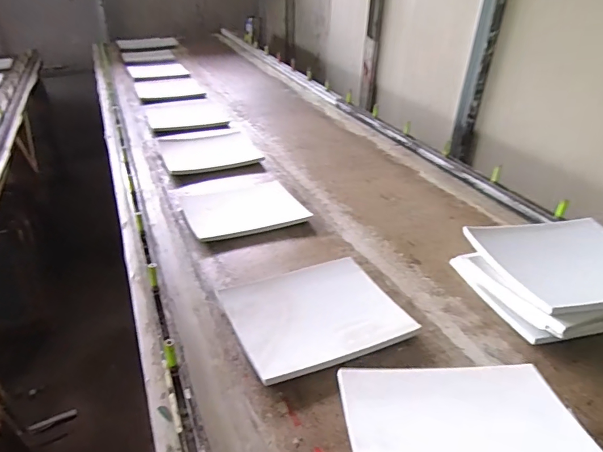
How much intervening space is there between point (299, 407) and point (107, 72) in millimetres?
2264

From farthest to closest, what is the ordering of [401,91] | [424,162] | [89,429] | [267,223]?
1. [401,91]
2. [89,429]
3. [424,162]
4. [267,223]

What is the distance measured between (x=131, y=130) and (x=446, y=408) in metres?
1.34

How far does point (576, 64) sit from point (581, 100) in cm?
10.4

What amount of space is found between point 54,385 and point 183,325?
1.22m

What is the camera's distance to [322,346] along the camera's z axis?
0.65 metres

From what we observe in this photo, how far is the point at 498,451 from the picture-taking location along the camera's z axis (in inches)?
20.39

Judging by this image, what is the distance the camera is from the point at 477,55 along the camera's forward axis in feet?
5.04

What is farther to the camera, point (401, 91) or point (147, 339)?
point (401, 91)

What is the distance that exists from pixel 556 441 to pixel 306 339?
336 millimetres

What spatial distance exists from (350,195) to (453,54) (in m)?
1.00

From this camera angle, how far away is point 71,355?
1635 mm

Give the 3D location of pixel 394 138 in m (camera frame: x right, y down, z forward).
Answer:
(0.298, -0.284, 1.434)

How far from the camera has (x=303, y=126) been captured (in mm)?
1590

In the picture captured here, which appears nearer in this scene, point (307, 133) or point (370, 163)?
point (370, 163)

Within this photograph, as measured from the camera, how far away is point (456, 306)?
0.76m

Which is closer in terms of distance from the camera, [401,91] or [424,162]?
[424,162]

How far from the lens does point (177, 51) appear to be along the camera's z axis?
260.6 cm

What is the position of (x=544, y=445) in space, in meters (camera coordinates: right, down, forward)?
(0.285, 0.259, 0.514)

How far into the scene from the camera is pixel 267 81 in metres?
2.08

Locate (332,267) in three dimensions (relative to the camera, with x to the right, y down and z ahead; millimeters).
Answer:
(58, 80, 820)

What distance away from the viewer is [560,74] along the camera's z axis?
4.530 feet

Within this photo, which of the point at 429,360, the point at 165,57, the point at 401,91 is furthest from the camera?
the point at 165,57
